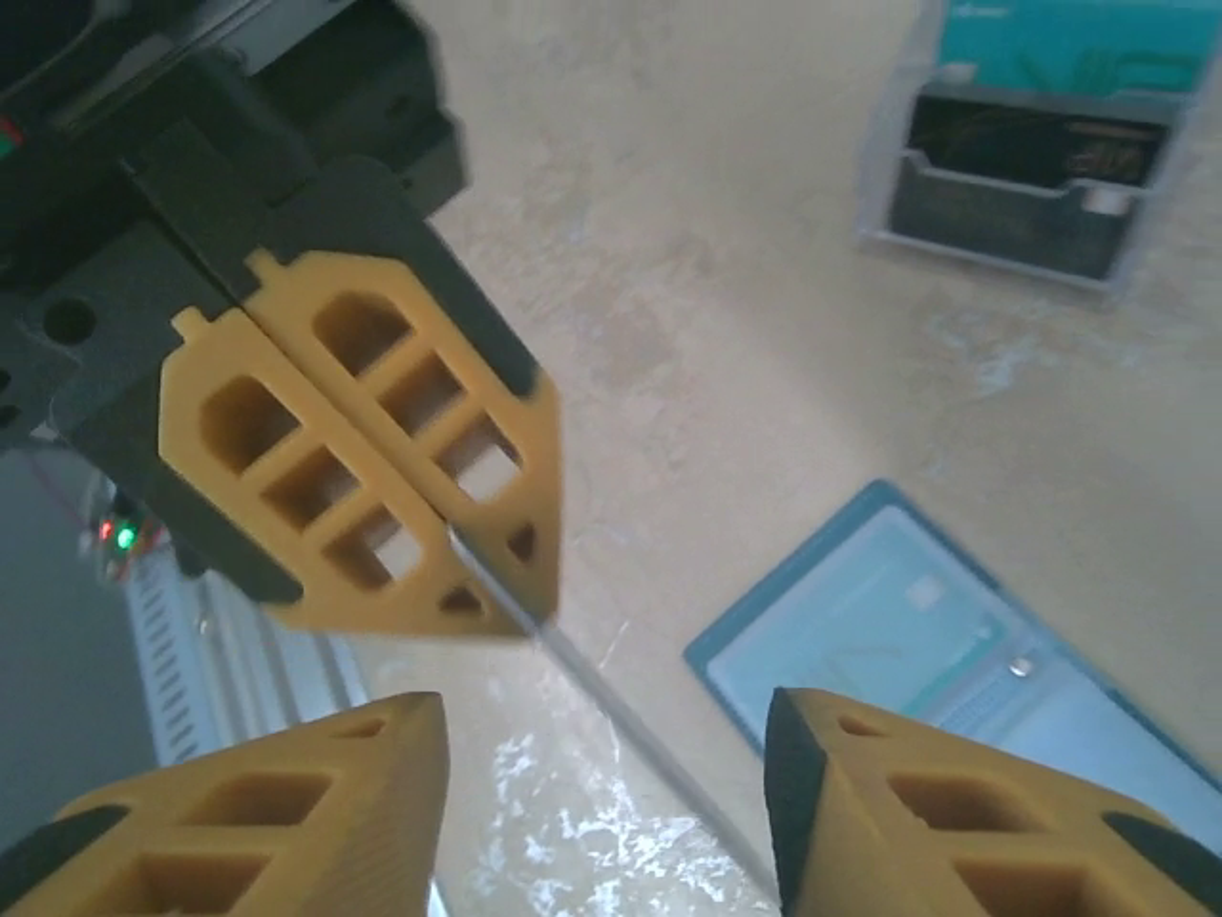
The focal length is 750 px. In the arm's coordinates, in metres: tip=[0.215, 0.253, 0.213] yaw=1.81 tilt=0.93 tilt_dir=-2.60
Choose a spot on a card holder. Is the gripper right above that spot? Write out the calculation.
Card holder: at (955, 652)
Going straight down, the gripper lands at: (826, 758)
Error right in the picture: about 0.047 m
Error up in the picture: about 0.033 m
Picture right, in the arm's axes = (cos(yaw), sin(yaw)) = (cos(1.81), sin(1.81)) = (-0.237, 0.972)
Picture up, in the arm's axes = (-sin(yaw), cos(yaw)) = (-0.972, -0.237)
Move = error right * picture right + error up * picture up = 0.047 * (-0.237, 0.972) + 0.033 * (-0.972, -0.237) = (-0.043, 0.038) m
New position = tip + move = (0.215, 0.253) + (-0.043, 0.038) = (0.172, 0.291) m
Length of the move = sqrt((-0.043)^2 + 0.038^2) = 0.057 m
Lined up (within 0.02 m)? 0.057 >= 0.02, so no
